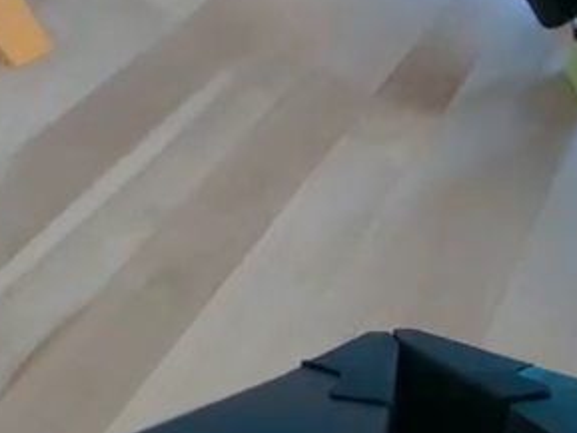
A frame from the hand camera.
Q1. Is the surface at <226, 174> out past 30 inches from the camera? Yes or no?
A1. no

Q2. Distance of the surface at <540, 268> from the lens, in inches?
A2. Maybe 16.0 inches.

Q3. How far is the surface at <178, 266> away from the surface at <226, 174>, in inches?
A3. I'd say 2.8 inches.

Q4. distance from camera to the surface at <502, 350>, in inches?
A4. Somewhere near 14.4 inches.

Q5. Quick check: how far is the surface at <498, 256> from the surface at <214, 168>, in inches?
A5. It comes to 7.4 inches.

